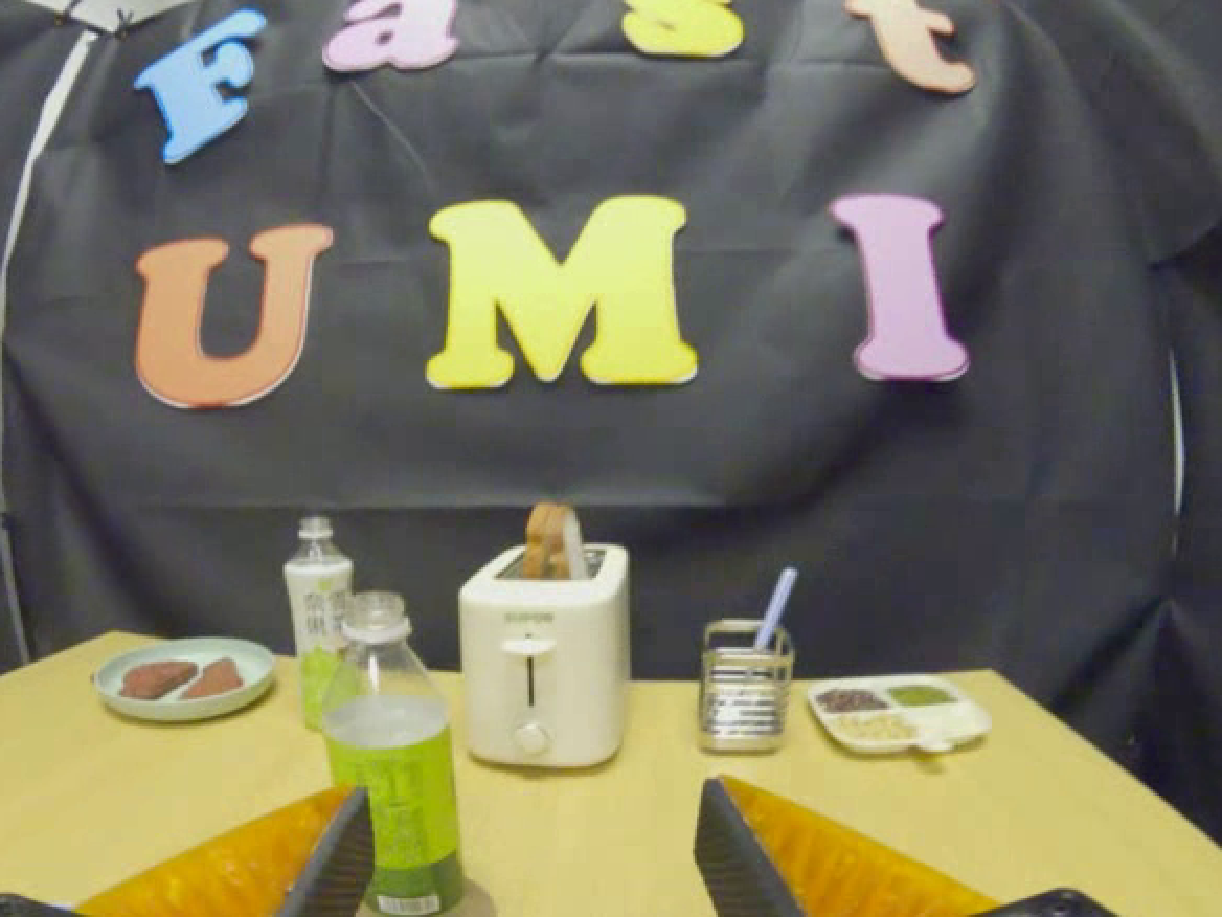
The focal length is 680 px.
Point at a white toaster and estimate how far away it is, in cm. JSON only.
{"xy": [547, 633], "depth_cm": 48.9}
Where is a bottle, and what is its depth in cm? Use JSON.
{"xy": [388, 712], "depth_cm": 27.8}
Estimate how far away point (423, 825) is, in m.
0.28
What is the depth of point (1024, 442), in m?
0.67
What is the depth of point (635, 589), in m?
0.77
